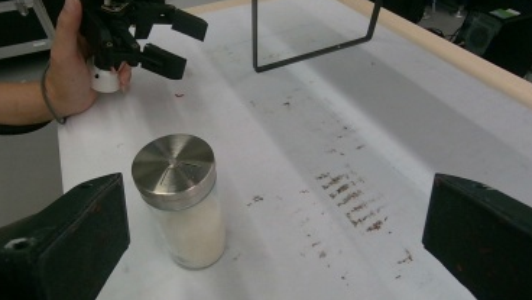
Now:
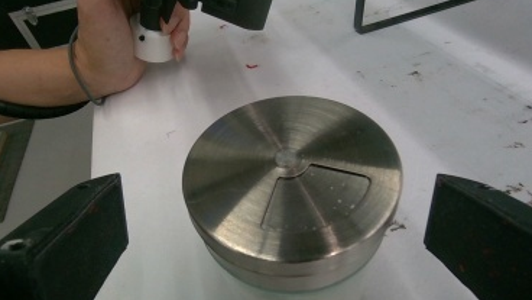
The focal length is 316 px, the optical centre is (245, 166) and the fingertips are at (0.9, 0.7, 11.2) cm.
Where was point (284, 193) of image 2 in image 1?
[173, 174]
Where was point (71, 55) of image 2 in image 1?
[43, 89]
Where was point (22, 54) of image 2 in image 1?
[2, 87]
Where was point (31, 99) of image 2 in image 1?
[8, 120]
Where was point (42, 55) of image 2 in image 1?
[19, 88]
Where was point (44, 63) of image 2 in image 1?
[20, 94]
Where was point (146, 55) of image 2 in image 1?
[100, 87]
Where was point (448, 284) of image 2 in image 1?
[279, 227]
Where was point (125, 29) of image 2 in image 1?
[84, 71]
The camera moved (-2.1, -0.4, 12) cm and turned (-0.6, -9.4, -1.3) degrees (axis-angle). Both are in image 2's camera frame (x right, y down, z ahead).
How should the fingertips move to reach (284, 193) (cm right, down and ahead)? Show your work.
Match in image 1: (173, 174)
Lens distortion: small
Without the rotation = (173, 174) rotated by (0.6, 9.4, 1.3) degrees = (226, 170)
Shift in x = 226 - 284 = -58 px
Pixels from centre = 226 - 245 = -19 px
Depth = (focal length * move right - pixels from centre * move ahead) / shift = (316 * (-2.1) - (-19) * 12) / (-58) = (-663.6 - (-228)) / (-58) = -435.6 / (-58) = 7.5 cm
Right of the camera = (x - centre x) * depth / focal length = (284 - 245) * 7.5 / 316 = 0.9 cm
Down from the camera = (y - centre y) * depth / focal length = (193 - 166) * 7.5 / 316 = 0.6 cm
Offset = (right, down, depth) - fingertips = (0.9, 0.6, 7.5) - (0.9, 0.7, 11.2) = (0.0, -0.1, -3.7) cm
If I closed now, would that point be between the fingertips? maybe
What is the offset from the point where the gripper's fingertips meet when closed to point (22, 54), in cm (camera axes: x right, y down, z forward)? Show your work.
Match in image 1: (2, 87)
Lens distortion: small
Without the rotation = (2, 87) rotated by (0.6, 9.4, 1.3) degrees = (77, 87)
Shift in x = 77 - 22 = 55 px
Pixels from centre = 77 - 245 = -168 px
Depth = (focal length * move right - pixels from centre * move ahead) / shift = (316 * (-2.1) - (-168) * 12) / 55 = (-663.6 - (-2016)) / 55 = 1352.4 / 55 = 24.6 cm
Right of the camera: about -17.6 cm
Down from the camera: about -8.8 cm
Offset = (right, down, depth) - fingertips = (-17.6, -8.8, 24.6) - (0.9, 0.7, 11.2) = (-18.5, -9.5, 13.4) cm
If I closed now, would that point be between the fingertips? no
